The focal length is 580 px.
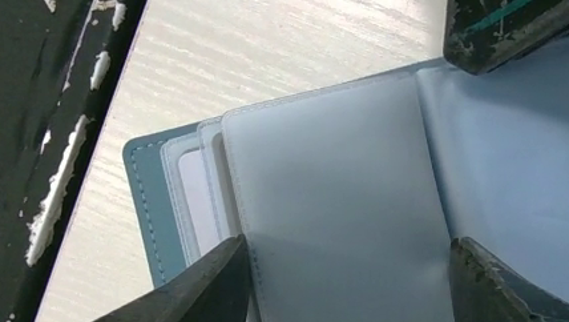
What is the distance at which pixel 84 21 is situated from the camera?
178 millimetres

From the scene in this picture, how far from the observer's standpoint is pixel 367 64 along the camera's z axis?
0.163 meters

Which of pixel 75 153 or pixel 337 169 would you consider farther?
pixel 75 153

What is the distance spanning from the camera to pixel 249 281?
14.9 centimetres

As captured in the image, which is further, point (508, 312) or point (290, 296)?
point (290, 296)

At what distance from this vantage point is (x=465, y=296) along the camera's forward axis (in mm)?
126

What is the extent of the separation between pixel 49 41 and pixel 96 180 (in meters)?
0.043

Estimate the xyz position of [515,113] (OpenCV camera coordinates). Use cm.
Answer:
(6.2, -1.3, 14.9)

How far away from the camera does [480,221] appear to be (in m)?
0.147

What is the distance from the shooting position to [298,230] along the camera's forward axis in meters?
0.151

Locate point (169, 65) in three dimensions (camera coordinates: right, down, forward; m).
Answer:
(-0.033, -0.028, 0.174)

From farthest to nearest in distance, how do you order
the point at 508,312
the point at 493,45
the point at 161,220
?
the point at 161,220
the point at 493,45
the point at 508,312

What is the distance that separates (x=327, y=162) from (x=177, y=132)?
0.049m

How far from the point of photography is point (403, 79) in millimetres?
154

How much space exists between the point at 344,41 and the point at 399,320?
3.10 inches

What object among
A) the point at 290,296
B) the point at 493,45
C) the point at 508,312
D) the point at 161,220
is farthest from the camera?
the point at 161,220

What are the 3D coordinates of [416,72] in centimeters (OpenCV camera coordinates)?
(3.7, -2.4, 15.6)

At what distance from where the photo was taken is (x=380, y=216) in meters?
0.148

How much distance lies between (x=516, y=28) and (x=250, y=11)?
0.257ft

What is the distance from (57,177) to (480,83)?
126 millimetres

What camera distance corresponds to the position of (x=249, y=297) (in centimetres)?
15.3

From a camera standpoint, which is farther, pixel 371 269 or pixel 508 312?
pixel 371 269

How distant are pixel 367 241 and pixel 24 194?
0.104 metres
